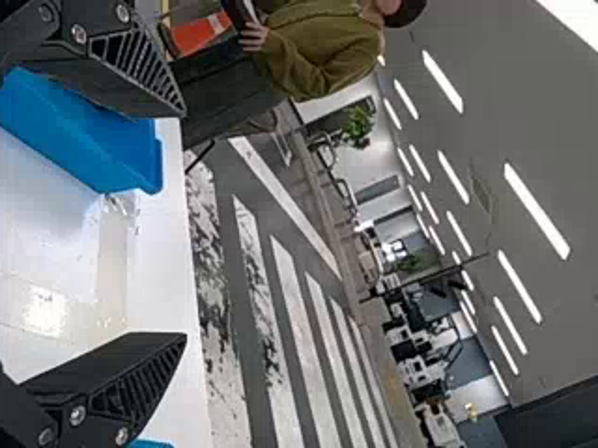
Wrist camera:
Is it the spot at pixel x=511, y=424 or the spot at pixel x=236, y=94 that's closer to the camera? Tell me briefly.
The spot at pixel x=511, y=424 is closer.
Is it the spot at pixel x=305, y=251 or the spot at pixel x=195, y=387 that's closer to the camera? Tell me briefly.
The spot at pixel x=195, y=387 is closer.
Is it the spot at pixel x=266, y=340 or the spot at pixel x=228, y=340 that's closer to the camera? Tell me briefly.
The spot at pixel x=228, y=340 is closer.
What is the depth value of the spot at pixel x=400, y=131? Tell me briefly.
Close to 24.0 feet.
